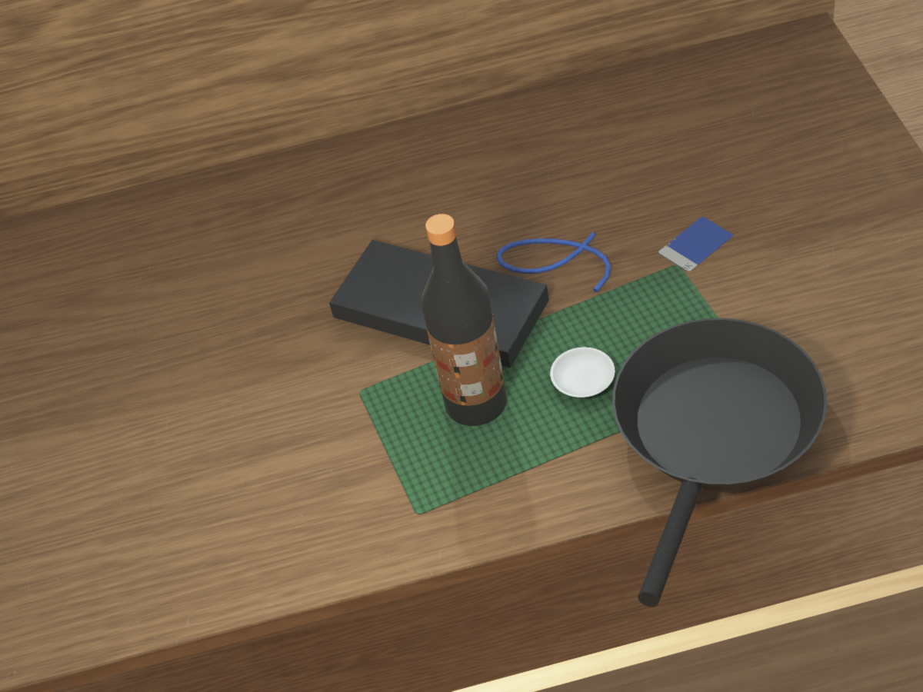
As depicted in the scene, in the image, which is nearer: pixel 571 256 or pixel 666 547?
pixel 666 547

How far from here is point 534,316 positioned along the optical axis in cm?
177.2

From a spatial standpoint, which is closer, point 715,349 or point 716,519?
point 715,349

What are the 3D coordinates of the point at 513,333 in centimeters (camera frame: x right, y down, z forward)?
(6.3, -1.6, 173.6)

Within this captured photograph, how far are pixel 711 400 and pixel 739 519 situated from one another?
0.652 m

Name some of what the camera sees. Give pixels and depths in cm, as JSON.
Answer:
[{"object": "bowl", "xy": [582, 372], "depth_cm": 171.6}]

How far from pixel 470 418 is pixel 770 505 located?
781 mm

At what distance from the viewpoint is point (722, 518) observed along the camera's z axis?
2266 millimetres

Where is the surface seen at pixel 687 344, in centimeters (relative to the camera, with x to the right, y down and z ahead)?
(27.0, -0.2, 169.8)

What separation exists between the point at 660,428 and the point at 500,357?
0.218 meters

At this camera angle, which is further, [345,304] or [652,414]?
[345,304]

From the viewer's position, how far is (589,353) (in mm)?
1725

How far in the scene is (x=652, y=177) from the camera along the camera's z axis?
1.926 metres

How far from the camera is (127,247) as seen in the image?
6.482ft

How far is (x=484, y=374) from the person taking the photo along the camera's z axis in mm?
1626

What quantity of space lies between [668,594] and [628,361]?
2.136ft

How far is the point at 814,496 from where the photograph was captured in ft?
7.447

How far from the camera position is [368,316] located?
5.890ft
